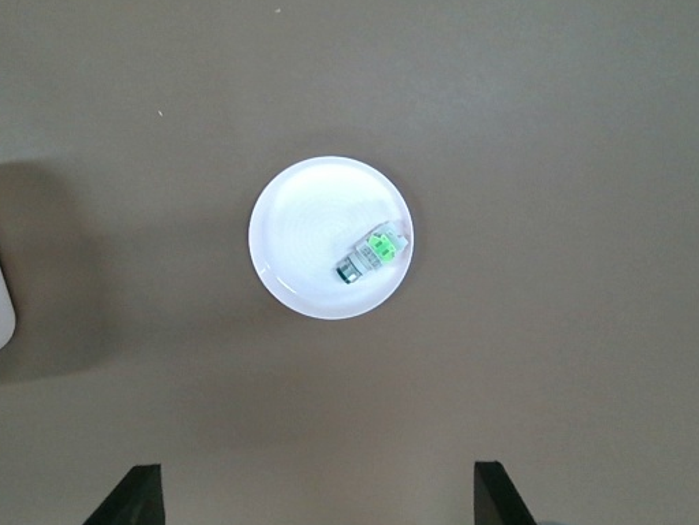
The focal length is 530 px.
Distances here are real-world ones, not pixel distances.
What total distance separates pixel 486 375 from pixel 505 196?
21.8 cm

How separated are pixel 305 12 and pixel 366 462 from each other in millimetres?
534

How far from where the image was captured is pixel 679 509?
0.68m

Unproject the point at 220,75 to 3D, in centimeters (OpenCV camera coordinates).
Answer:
(-13.9, -20.1, 57.7)

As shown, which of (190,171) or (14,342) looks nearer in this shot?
(190,171)

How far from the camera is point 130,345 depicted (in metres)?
0.64

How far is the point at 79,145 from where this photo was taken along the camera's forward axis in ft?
1.95

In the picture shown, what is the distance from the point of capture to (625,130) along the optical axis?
58.1 centimetres

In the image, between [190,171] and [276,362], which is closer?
[190,171]

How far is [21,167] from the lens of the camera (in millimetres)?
600

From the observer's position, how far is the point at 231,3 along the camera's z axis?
1.842 ft

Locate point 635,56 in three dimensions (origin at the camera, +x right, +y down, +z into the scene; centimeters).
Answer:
(30.6, -22.0, 56.5)

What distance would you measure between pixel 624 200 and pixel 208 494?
0.63 metres

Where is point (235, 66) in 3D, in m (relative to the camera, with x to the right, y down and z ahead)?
(-0.123, -0.210, 0.574)

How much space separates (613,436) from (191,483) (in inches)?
21.50

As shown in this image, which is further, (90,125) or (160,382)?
(160,382)

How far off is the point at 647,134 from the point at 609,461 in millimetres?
405

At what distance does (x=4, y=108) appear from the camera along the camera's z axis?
0.59 metres

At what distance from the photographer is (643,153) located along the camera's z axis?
58.5cm

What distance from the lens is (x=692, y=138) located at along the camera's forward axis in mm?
581

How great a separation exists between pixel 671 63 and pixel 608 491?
523 millimetres
